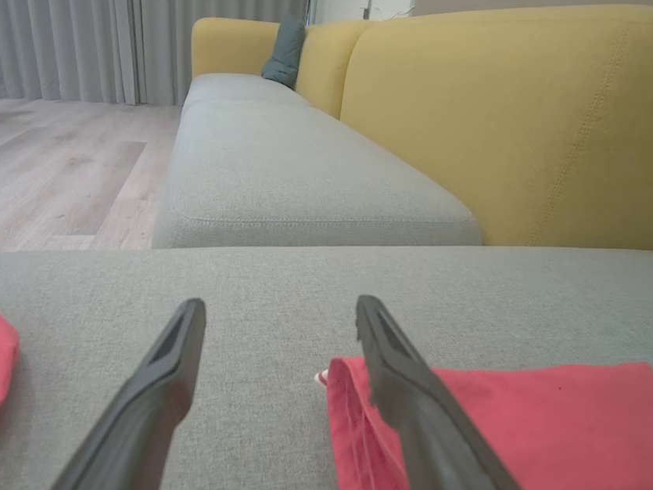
distance from camera to the surface at x=427, y=106 (millimeters) = 974
real distance the surface at x=69, y=196 to the surface at x=614, y=186 (millimeters) = 1592
the surface at x=614, y=186 camera depth (millimeters) = 646
relative depth the surface at x=285, y=132 wrt the surface at x=478, y=360 (millimeters) = 707
depth at the surface at x=647, y=253 (millimeters) = 589
